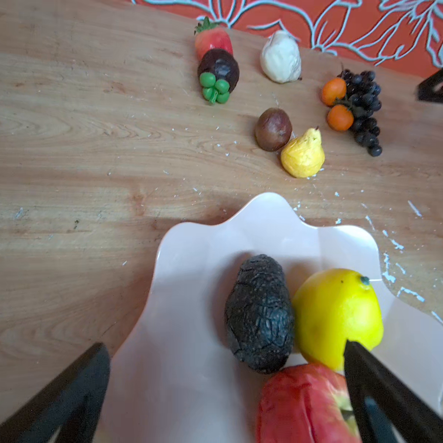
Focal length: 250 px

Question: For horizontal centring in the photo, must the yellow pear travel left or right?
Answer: left

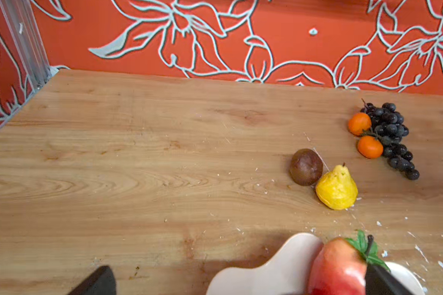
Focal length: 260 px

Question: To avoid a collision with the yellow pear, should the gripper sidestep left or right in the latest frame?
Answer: left

